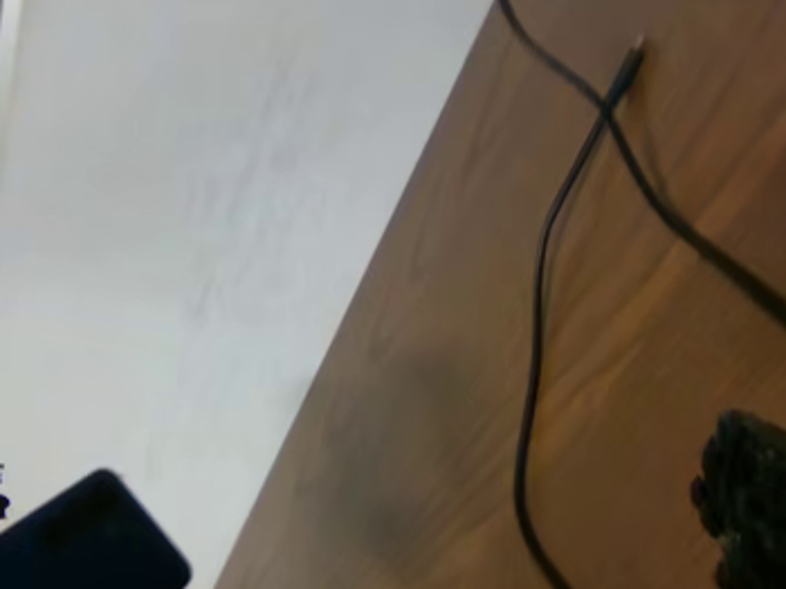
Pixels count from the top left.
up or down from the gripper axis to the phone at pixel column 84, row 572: down
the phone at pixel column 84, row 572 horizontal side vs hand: left
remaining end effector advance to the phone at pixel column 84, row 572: 18.3 centimeters
